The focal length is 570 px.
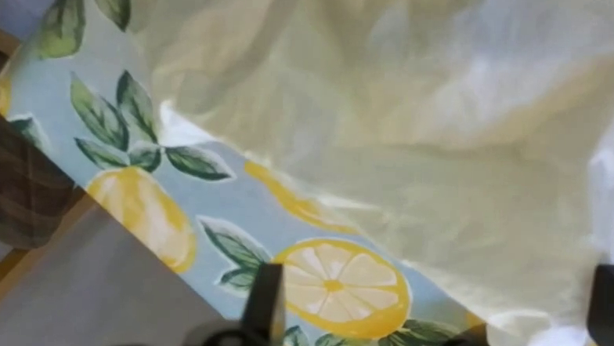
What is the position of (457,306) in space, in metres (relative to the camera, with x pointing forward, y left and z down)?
(0.274, -0.074, 0.065)

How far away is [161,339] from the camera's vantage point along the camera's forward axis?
4.674 feet

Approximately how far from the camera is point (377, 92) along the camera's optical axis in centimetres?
16.5

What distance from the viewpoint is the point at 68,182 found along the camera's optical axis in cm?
85.0

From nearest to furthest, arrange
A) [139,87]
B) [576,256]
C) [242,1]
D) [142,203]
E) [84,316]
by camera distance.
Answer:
[576,256] < [242,1] < [139,87] < [142,203] < [84,316]

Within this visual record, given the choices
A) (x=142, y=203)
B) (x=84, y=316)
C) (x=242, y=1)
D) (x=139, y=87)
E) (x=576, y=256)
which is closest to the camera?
(x=576, y=256)

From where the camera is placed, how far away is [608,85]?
0.484ft

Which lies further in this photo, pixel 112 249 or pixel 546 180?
pixel 112 249

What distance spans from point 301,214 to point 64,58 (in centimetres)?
12.6

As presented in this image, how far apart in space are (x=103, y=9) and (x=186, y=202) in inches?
3.97

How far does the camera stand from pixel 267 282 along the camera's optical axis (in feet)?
0.46

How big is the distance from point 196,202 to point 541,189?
18.6 centimetres

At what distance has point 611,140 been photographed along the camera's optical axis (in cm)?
14.7

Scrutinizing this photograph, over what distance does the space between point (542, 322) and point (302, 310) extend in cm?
19.0

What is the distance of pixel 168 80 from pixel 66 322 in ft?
4.01

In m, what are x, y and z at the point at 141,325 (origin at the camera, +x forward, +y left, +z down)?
(1.394, 0.402, 0.373)

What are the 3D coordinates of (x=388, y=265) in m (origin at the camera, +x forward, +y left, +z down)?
(0.274, -0.040, 0.045)

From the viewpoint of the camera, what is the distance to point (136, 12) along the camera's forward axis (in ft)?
0.77

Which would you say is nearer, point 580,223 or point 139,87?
point 580,223

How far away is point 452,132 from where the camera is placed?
161 millimetres

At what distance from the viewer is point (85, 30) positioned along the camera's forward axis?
25.1 centimetres

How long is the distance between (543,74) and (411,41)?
0.04 m
